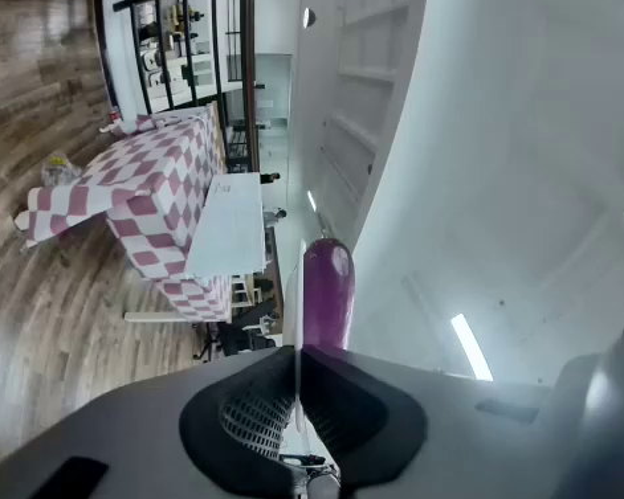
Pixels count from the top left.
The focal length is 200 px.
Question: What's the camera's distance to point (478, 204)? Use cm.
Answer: 216.6

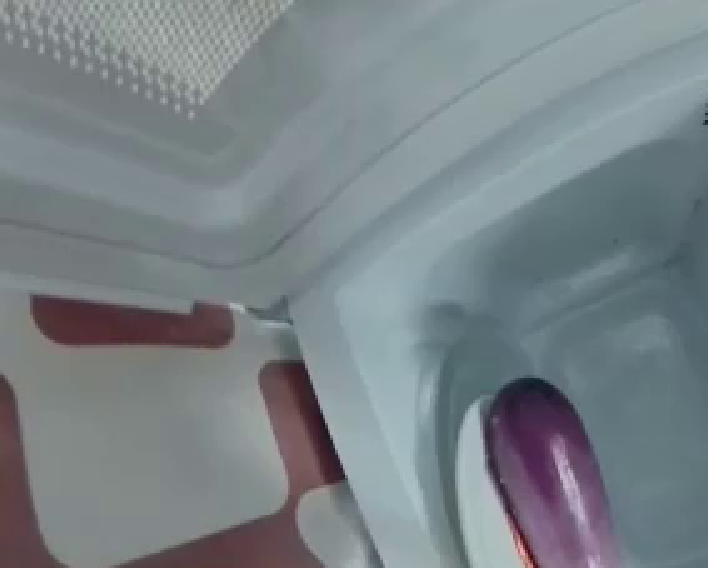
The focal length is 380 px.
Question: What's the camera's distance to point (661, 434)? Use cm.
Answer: 23.8

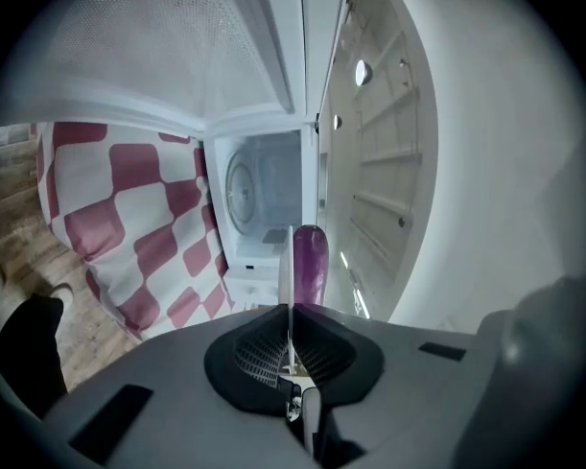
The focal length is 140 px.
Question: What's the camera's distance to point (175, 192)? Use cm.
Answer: 20.6

